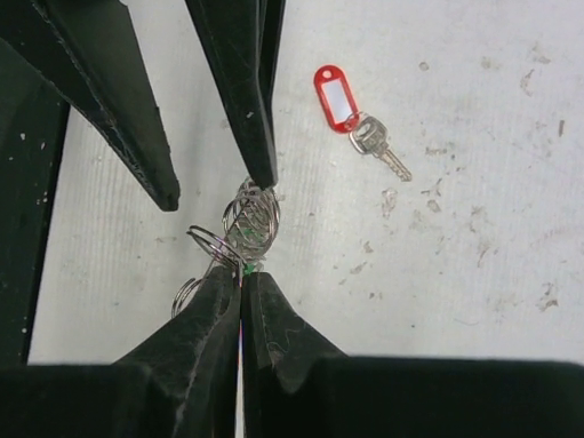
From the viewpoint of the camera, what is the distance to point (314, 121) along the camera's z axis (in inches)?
13.75

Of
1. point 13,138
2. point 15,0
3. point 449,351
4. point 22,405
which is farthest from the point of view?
point 449,351

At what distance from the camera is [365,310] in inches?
13.68

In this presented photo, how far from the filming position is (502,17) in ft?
1.222

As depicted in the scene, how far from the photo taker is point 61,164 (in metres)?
0.326

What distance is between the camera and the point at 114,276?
1.066 feet

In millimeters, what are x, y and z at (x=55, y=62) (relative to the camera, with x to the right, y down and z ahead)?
(-61, -41, 123)

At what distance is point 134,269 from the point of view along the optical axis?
0.327 meters

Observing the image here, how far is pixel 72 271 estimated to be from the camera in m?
0.322

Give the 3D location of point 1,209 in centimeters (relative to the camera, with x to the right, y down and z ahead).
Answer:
(-19.5, -0.6, 31.6)

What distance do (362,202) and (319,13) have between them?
138 millimetres

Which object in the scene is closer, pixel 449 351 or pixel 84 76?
pixel 84 76

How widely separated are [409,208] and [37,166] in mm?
258

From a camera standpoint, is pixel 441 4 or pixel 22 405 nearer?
pixel 22 405

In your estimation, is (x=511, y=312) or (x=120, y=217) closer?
(x=120, y=217)

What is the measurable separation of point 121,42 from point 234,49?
50 millimetres

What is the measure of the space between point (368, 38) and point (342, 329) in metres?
0.206

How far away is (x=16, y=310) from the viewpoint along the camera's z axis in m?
0.314

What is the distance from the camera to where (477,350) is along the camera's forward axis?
357mm

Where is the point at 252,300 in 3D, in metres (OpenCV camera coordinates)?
(-0.009, 0.018, 0.111)

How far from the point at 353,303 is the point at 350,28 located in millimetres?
194

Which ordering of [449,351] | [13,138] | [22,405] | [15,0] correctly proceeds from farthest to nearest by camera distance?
[449,351] > [13,138] > [15,0] > [22,405]

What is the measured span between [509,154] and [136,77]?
29.3cm
